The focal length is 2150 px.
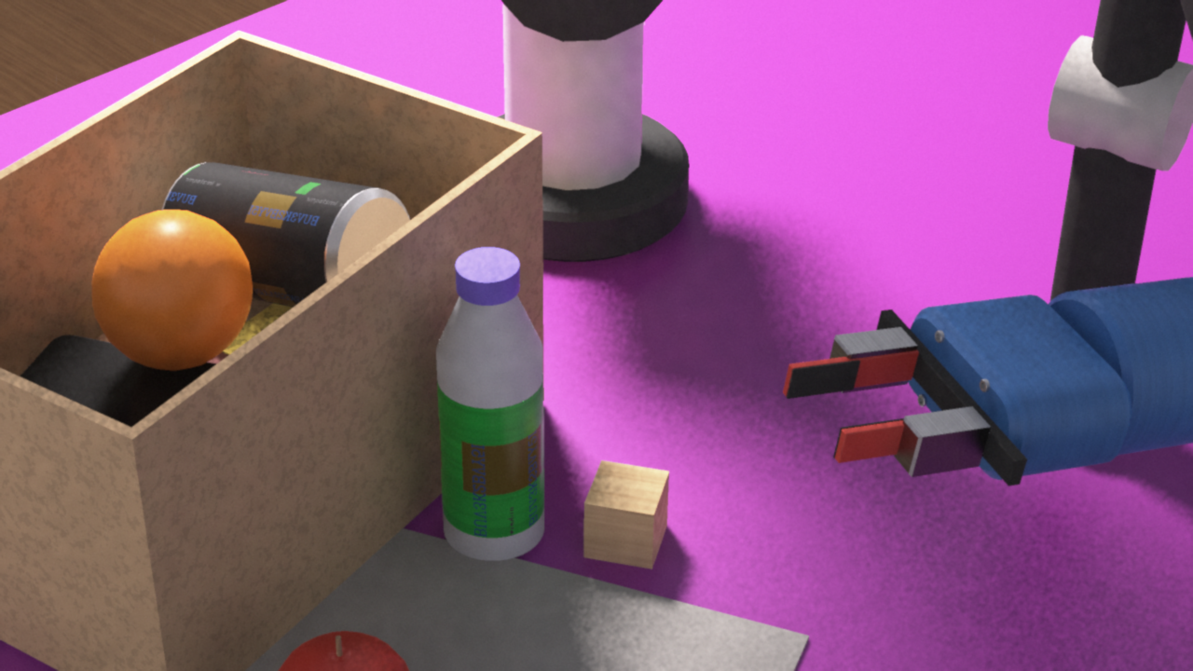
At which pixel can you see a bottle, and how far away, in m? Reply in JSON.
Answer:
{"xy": [490, 413], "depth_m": 1.022}

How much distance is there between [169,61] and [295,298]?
0.50 metres

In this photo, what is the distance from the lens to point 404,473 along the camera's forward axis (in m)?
1.08

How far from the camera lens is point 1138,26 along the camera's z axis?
1.03 metres

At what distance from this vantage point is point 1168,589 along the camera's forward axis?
106.6cm

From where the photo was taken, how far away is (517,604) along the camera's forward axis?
105.0 centimetres

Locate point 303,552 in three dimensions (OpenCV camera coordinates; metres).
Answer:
(-0.139, 0.103, 1.021)

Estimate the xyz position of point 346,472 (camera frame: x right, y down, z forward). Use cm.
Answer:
(-12.0, 6.6, 103.1)

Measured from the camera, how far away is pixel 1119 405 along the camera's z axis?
82.4 cm

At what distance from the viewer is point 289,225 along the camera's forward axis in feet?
3.44

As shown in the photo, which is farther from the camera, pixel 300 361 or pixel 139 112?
pixel 139 112

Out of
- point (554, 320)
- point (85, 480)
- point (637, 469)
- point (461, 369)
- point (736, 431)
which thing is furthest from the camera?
point (554, 320)

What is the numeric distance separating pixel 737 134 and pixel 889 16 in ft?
0.69

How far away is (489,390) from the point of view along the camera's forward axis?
101.4 cm

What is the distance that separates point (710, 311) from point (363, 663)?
399mm

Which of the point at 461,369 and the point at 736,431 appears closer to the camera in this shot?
the point at 461,369

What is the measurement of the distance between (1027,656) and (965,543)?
3.29 inches

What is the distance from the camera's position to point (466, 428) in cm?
103.0
